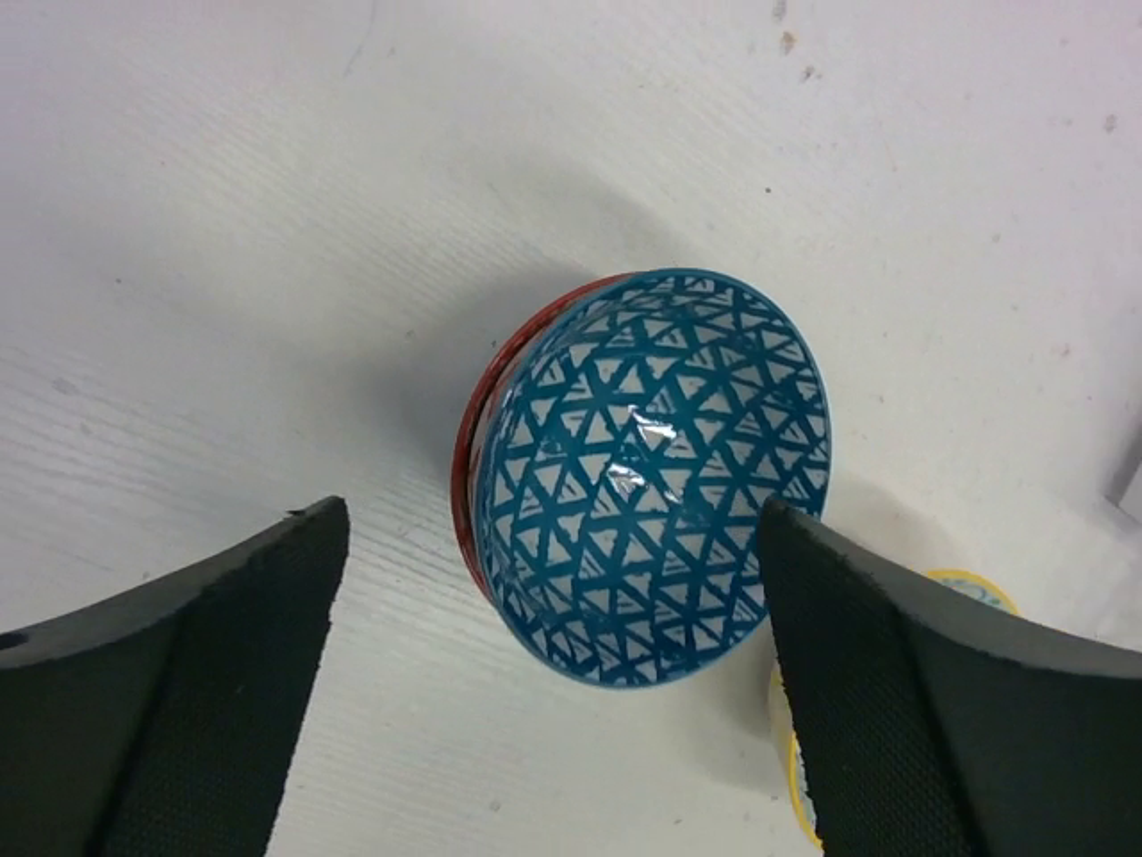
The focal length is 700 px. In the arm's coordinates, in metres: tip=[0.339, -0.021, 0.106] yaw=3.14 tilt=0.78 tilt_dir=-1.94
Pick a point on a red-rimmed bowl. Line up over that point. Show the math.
Red-rimmed bowl: pixel (486, 400)
Where the gripper would land: (485, 496)
Error right in the picture: about -0.005 m
Error up in the picture: about 0.029 m
Picture right, in the arm's axes = (cos(yaw), sin(yaw)) = (cos(3.14), sin(3.14)) = (-1.000, 0.002)
Picture up, in the arm's axes = (-sin(yaw), cos(yaw)) = (-0.002, -1.000)
Move = error right * picture right + error up * picture up = -0.005 * (-1.000, 0.002) + 0.029 * (-0.002, -1.000) = (0.005, -0.029) m
Target = tip + move = (0.339, -0.021) + (0.005, -0.029) = (0.344, -0.050) m
Distance to move = sqrt(0.005^2 + (-0.029)^2) = 0.029 m
Lined up before the move (within 0.02 m)? 0.029 >= 0.02, so no
